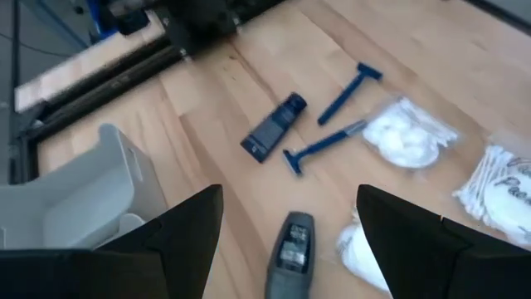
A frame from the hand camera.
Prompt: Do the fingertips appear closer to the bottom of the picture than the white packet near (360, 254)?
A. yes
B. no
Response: B.

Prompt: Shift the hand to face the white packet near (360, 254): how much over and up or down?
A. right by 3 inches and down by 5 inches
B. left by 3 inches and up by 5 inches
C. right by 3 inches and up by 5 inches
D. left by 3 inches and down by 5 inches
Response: A.

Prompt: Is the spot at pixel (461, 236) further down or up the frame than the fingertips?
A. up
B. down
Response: B.

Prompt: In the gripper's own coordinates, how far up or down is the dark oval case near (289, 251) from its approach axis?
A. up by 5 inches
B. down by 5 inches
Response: B.

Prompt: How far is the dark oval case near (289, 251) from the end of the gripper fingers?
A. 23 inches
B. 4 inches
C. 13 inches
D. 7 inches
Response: D.

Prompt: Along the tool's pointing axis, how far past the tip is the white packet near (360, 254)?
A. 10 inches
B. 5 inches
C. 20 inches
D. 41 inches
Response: B.

